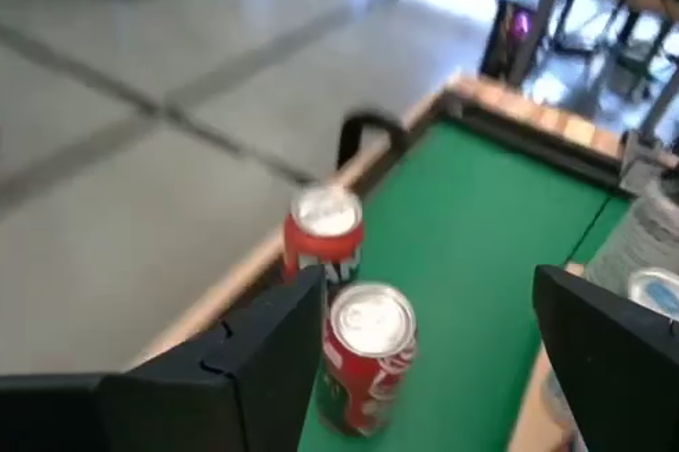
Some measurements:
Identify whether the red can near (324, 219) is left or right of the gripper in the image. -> left
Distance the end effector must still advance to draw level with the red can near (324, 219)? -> 22.8 centimetres
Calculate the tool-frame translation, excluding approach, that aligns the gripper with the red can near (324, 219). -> 6.1 centimetres left; 7.2 centimetres down
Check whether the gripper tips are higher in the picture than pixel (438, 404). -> yes
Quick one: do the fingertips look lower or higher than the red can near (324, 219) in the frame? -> lower
